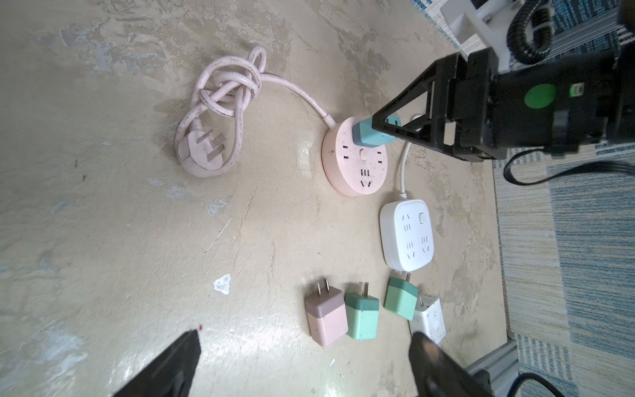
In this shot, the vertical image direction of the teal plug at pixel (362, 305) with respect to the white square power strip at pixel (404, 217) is down.
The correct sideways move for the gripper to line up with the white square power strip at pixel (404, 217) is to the right.
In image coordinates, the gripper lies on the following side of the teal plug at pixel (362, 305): left.
